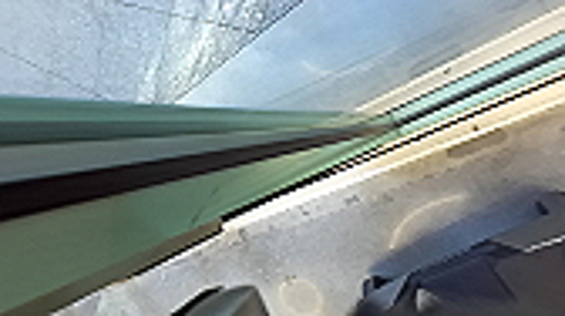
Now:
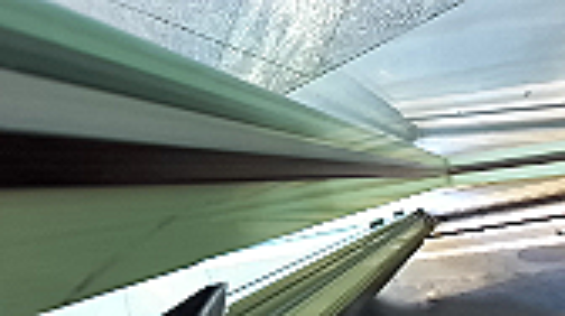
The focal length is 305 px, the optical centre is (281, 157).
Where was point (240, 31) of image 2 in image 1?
out of view
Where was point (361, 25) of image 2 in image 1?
out of view
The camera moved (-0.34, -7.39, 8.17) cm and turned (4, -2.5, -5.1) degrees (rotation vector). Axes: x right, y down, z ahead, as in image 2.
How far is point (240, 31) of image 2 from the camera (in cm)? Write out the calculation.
Same point in image 1: out of view, so can't triangulate
Estimated depth ~ 116.0 cm
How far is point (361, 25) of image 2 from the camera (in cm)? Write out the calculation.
Same point in image 1: out of view, so can't triangulate
Estimated depth ~ 100.2 cm
